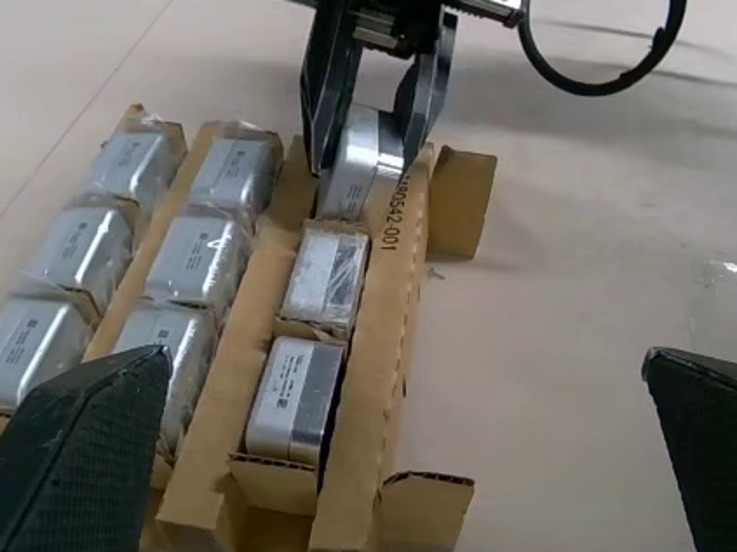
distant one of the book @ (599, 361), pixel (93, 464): Not in the image
direct distance pixel (540, 188)–pixel (345, 152): 5 in
nearer item, pixel (716, 518) vs pixel (378, 298): Pixel (716, 518)
